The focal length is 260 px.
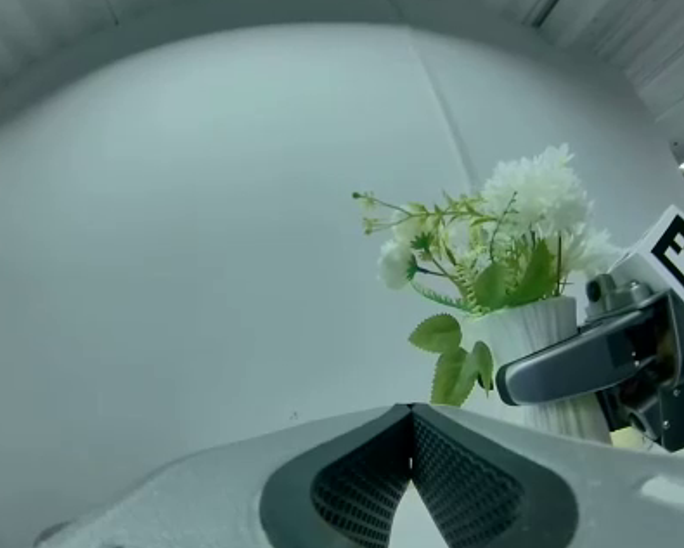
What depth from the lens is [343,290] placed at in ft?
1.279

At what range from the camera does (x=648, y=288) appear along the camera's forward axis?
89mm

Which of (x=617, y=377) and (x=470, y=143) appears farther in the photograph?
(x=470, y=143)

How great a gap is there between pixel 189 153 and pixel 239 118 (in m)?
0.116

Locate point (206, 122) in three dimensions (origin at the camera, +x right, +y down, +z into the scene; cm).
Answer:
(-28.8, -29.9, 49.4)

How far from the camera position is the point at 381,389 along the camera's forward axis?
353mm

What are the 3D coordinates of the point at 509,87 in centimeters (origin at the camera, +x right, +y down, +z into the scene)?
(34.4, -42.9, 42.9)

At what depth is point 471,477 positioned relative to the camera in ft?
0.186

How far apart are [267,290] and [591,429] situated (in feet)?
1.328

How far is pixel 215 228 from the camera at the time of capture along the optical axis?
1.421 feet

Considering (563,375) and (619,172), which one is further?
(619,172)

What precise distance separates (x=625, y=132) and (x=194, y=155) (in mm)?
1025

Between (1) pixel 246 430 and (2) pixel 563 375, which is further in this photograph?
(1) pixel 246 430

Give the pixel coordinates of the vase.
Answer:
(548, 321)

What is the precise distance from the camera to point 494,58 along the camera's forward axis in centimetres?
45.7

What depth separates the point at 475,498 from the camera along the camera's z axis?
2.15 inches

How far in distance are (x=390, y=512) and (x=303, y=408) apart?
0.989 ft

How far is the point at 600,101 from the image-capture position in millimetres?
407
